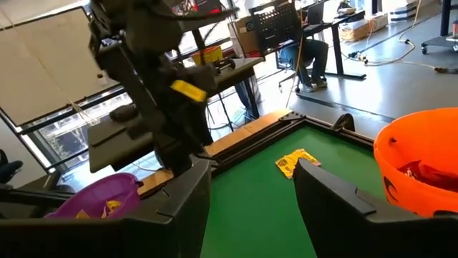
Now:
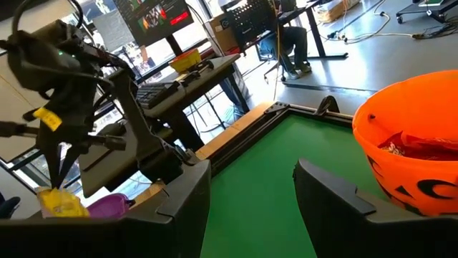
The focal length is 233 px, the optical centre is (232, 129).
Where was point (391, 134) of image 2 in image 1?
[410, 161]
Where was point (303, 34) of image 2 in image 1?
[324, 48]
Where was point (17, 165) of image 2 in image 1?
[25, 131]
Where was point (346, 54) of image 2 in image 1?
[364, 75]
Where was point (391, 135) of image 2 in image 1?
[410, 161]
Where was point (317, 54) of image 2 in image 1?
[335, 71]
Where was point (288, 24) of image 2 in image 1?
[311, 37]
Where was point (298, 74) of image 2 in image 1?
[313, 88]
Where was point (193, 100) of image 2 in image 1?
[209, 96]
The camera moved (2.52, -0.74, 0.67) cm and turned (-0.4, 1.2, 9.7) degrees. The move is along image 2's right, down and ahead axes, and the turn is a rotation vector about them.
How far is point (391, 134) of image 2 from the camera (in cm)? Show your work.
Same point in image 1: (410, 161)
Lens distortion: small
Corrected for the turn = (410, 161) rotated by (0.4, -1.2, -9.7) degrees = (405, 129)
Parallax in x = 405 − 391 = 14 px
Pixels from centre = 405 − 232 = 173 px
Depth = (focal length × move right − pixels from centre × move ahead) / parallax = (233 × 2.52 − 173 × 0.67) / 14 = (587.16 − 115.91) / 14 = 471.25 / 14 = 33.7 cm
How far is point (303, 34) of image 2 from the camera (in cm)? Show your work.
Same point in image 1: (324, 48)
Lens distortion: small
Corrected for the turn = (324, 48) rotated by (0.4, -1.2, -9.7) degrees = (304, 33)
Parallax in x = 304 − 303 = 1 px, too small to triangulate
Estimated depth ≈ 290.0 cm
